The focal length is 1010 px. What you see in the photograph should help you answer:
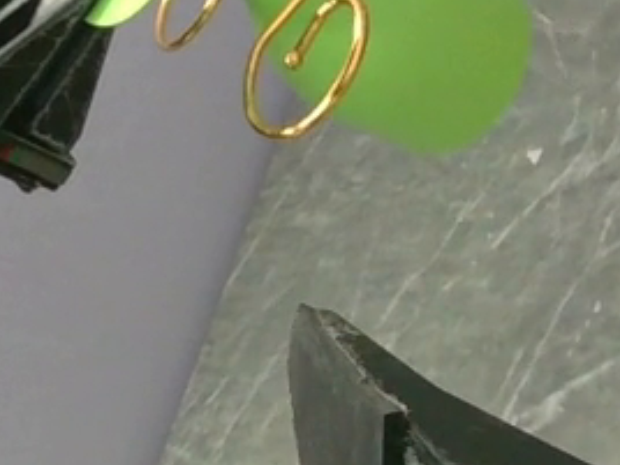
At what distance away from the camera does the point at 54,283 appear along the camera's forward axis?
33.80 inches

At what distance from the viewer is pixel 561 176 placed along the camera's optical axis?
0.684 meters

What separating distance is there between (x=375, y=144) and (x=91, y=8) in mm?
538

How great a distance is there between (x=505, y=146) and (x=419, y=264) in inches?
4.01

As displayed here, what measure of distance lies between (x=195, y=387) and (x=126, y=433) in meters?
0.076

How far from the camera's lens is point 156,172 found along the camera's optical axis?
926 mm

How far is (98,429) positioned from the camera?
87.7cm

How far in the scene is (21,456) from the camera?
2.731ft

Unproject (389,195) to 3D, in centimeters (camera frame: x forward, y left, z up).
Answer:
(81.1, -5.8, 2.9)

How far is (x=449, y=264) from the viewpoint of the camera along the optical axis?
723 millimetres

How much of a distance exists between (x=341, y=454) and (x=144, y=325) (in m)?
0.810

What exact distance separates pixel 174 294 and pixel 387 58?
0.581 metres

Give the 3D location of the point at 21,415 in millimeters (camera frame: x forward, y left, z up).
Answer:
(834, 247, -157)

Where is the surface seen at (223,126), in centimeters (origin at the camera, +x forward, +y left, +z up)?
(97.6, 8.7, 10.3)

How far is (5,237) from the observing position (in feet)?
2.732

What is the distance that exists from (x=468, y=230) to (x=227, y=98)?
1.120 feet

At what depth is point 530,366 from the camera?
2.075 ft

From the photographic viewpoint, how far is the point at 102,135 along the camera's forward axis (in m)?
0.895
